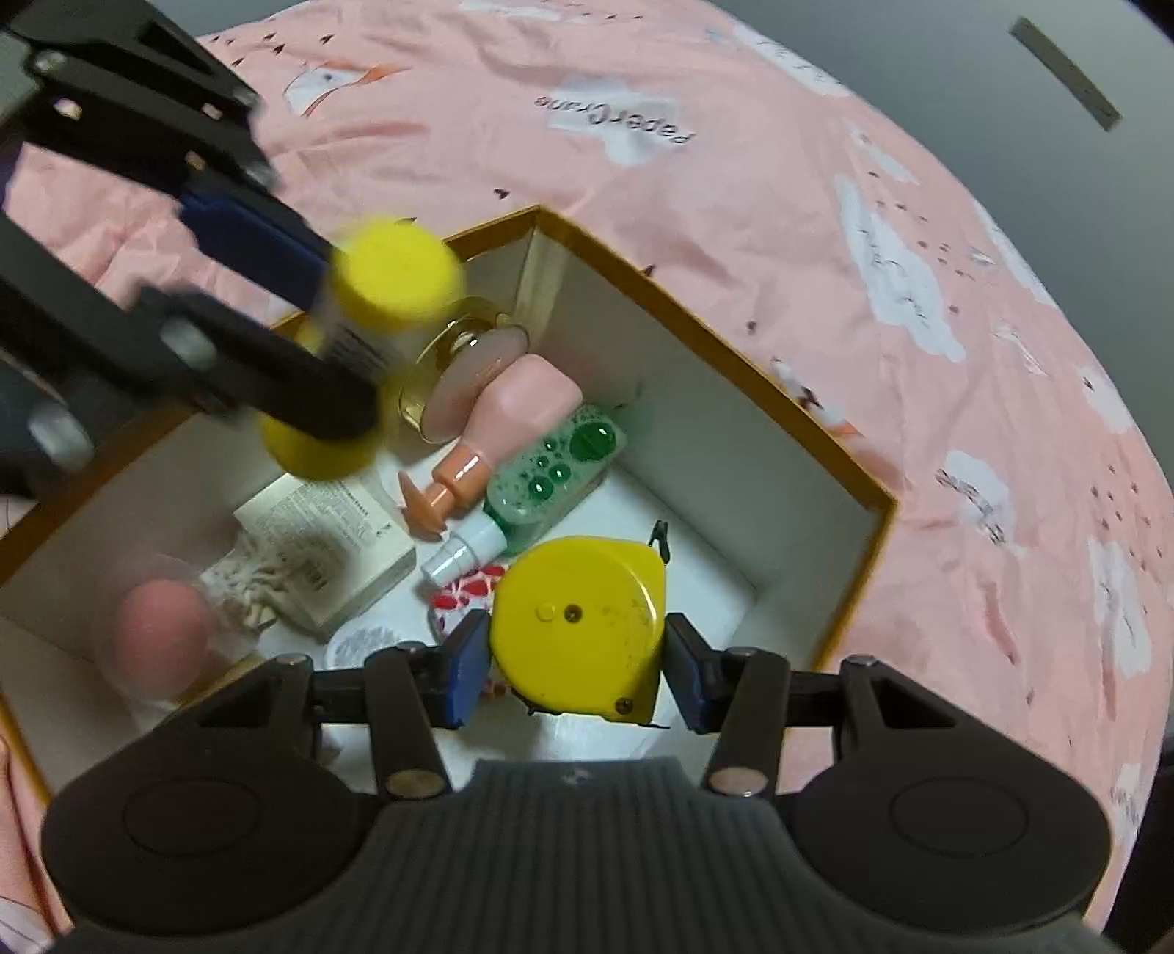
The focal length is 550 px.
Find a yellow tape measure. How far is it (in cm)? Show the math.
Position in the image: (580, 624)
Opposite edges: (570, 713), (585, 536)
Apparent size = √((585 - 570)² + (713 - 536)²) = 178 px
True size ≈ 4.2 cm
Depth = focal length × true size / apparent size = 550 × 4.2 / 178 = 13.0 cm
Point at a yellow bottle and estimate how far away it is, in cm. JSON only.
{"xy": [382, 294], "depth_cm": 8.7}
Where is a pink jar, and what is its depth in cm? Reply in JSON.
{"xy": [470, 375], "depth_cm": 25.3}
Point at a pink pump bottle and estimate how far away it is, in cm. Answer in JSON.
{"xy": [507, 419], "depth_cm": 26.2}
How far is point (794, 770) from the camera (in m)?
0.206
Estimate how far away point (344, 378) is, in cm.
9.9
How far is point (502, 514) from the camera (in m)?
0.238
